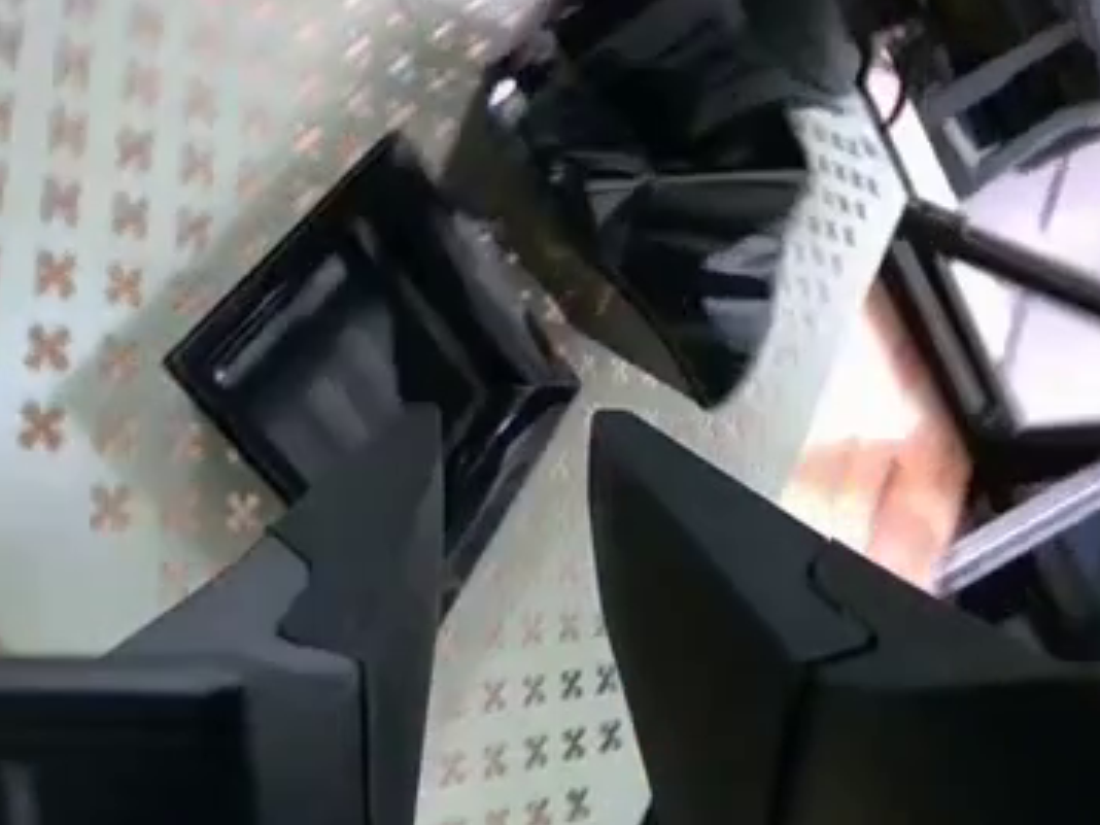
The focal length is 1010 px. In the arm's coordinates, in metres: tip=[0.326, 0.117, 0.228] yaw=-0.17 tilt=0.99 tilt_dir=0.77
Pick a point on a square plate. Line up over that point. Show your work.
Square plate: pixel (344, 325)
Spot straight below the gripper: (221, 532)
Offset right in the image ~ 0.012 m
Offset up in the image ~ 0.034 m
Image right, in the arm's axes = (cos(yaw), sin(yaw)) = (cos(-0.17), sin(-0.17)) = (0.986, -0.169)
Image up, in the arm's axes = (-sin(yaw), cos(yaw)) = (0.169, 0.986)
Move = offset right * image right + offset up * image up = 0.012 * (0.986, -0.169) + 0.034 * (0.169, 0.986) = (0.018, 0.031) m
New position = tip + move = (0.326, 0.117) + (0.018, 0.031) = (0.344, 0.148) m
Distance to move = sqrt(0.018**2 + 0.031**2) = 0.036 m
Lined up before moving (within 0.02 m)? 0.036 >= 0.02, so no
